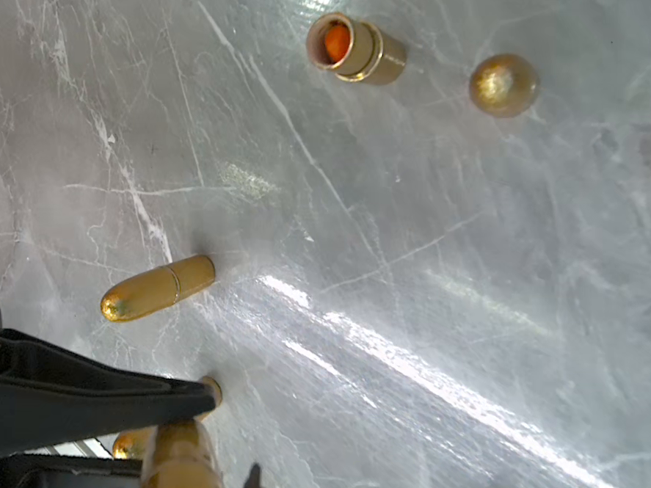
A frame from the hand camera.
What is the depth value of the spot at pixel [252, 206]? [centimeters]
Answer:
24.9 cm.
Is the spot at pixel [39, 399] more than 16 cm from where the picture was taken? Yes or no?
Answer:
No.
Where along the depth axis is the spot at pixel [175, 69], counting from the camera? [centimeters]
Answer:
25.3 cm.
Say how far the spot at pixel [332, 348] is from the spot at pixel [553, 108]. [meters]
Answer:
0.126 m.
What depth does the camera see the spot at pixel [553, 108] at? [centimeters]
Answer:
20.0 cm.
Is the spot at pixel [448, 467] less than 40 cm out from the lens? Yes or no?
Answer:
Yes.
